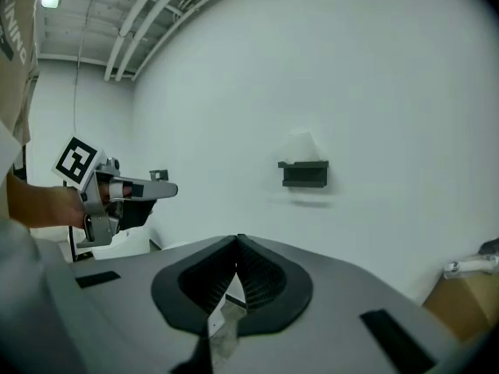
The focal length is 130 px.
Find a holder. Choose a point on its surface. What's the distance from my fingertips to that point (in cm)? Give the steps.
Where the fingertips would meet: at (229, 230), depth ≈ 10.7 cm
Holder: at (304, 173), depth ≈ 47.4 cm
Ahead = object depth - fingertip depth = 47.4 - 10.7 = 36.7 cm
Right of the fingertips ≈ 26.3 cm
Down from the fingertips ≈ -3.2 cm
Straight-line distance = √(ahead² + right² + down²) = √(36.7² + 26.3² + (-3.2)²) = 45.3 cm
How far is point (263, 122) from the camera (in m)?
0.550
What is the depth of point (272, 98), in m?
0.517
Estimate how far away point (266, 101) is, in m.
0.532
